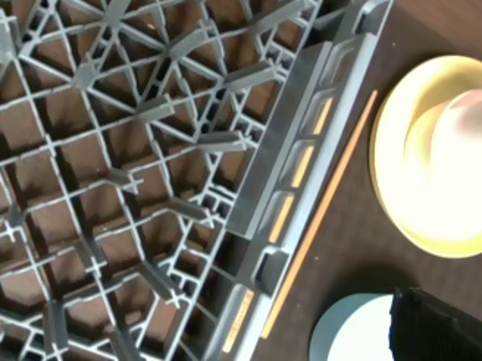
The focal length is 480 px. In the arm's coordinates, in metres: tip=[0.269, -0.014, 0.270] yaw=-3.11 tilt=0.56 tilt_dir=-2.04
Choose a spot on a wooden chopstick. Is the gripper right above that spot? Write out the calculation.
Wooden chopstick: pixel (365, 113)
Going straight down, the gripper lands at: (63, 203)
Error right in the image ≈ 0.266 m
Error up in the image ≈ 0.078 m
Image right, in the arm's axes = (cos(yaw), sin(yaw)) = (cos(-3.11), sin(-3.11)) = (-1.000, -0.032)
Image up, in the arm's axes = (-sin(yaw), cos(yaw)) = (0.032, -1.000)
Move = error right × image right + error up × image up = 0.266 × (-1.000, -0.032) + 0.078 × (0.032, -1.000) = (-0.264, -0.087) m
Target = tip + move = (0.269, -0.014) + (-0.264, -0.087) = (0.005, -0.101) m
Length of the move = √((-0.264)² + (-0.087)²) = 0.278 m
Lined up (within 0.02 m)? 0.278 ≥ 0.02, so no
